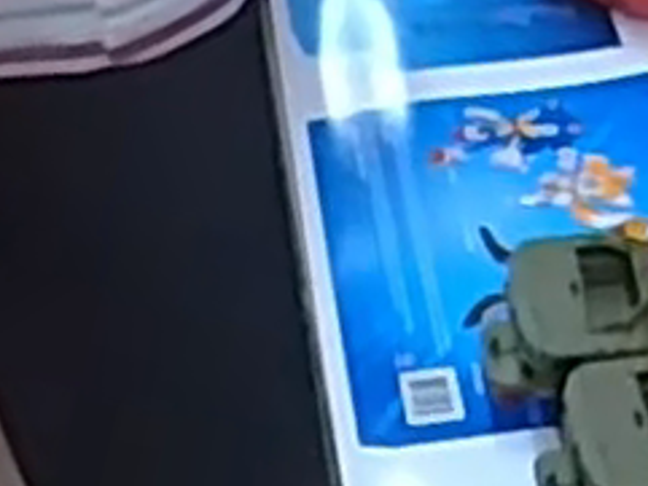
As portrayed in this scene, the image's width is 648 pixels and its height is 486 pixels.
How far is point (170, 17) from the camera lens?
41.48 inches

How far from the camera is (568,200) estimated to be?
0.952 meters

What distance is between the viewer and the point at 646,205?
943 mm

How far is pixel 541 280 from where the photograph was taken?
811 millimetres

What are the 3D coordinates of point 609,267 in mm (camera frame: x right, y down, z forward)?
(132, 11, 829)

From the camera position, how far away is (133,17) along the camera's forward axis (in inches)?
40.80

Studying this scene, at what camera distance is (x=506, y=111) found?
1013 millimetres

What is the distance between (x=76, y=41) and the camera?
1022 mm

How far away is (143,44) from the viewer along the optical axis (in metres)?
1.048

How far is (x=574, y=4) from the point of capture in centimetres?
107.0
